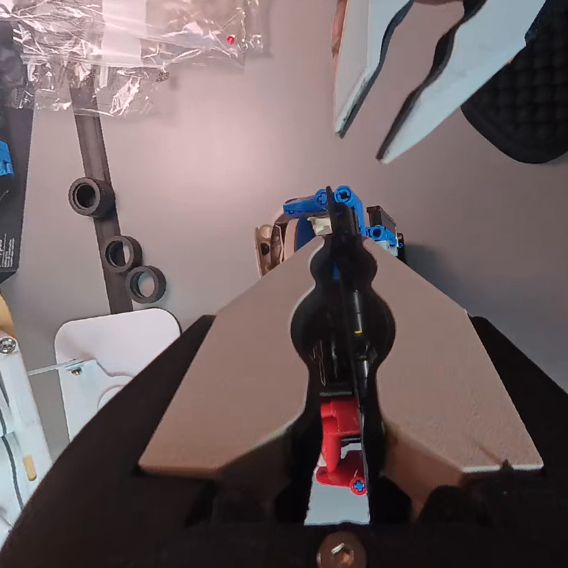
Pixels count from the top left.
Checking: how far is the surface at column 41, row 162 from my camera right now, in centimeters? 54 cm
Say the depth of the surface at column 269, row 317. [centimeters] 10 cm
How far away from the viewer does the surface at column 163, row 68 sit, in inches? 18 in
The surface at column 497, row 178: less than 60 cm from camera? yes
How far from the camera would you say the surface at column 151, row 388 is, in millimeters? 83 mm
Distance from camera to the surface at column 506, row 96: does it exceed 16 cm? yes
